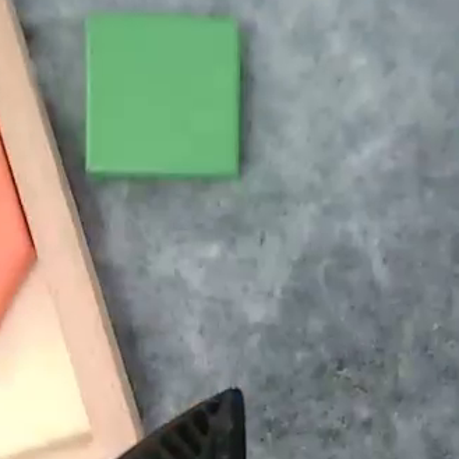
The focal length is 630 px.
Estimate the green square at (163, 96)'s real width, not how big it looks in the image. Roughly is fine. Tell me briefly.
About 4 cm across.
